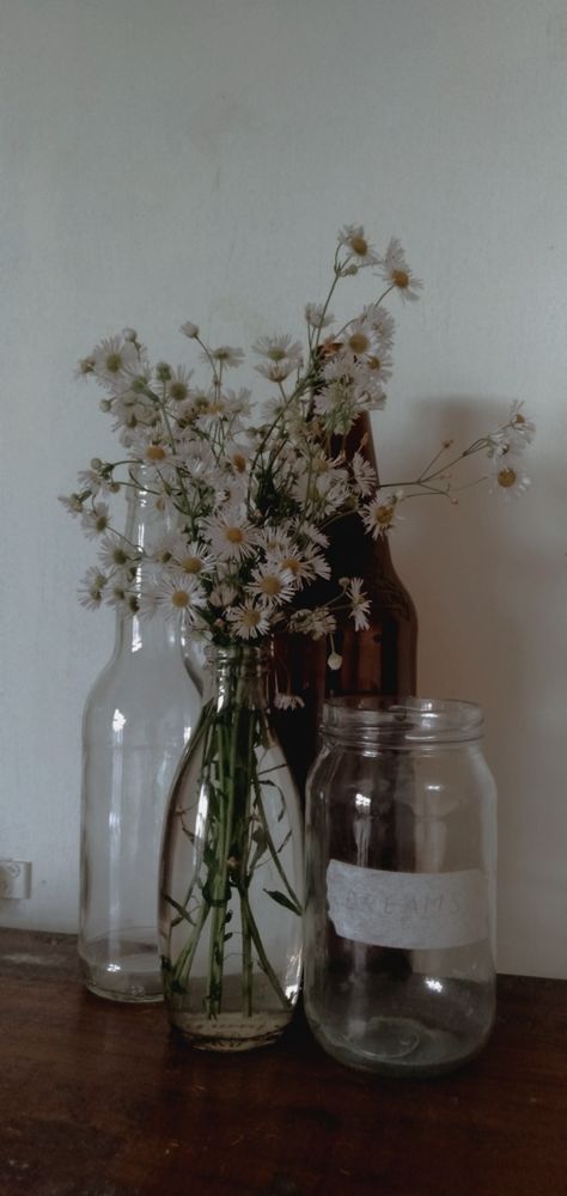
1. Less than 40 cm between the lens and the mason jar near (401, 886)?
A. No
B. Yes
A
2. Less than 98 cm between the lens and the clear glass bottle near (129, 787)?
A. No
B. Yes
B
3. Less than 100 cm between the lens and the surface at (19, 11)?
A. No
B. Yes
B
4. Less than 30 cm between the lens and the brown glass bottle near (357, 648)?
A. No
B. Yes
A
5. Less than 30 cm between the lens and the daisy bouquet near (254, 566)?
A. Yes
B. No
B
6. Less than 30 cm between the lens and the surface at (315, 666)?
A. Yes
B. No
B
